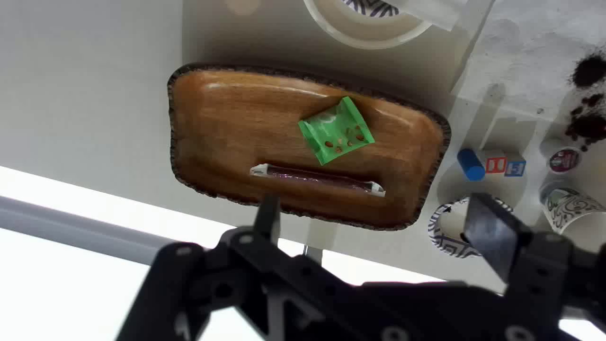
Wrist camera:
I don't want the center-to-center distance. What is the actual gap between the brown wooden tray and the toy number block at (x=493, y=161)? 3.1 inches.
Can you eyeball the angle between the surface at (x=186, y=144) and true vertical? 42 degrees.
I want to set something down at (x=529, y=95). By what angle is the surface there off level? 0 degrees.
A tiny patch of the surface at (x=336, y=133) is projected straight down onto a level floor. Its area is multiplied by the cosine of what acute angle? 4 degrees.
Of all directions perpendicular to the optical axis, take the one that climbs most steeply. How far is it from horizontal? 32 degrees.
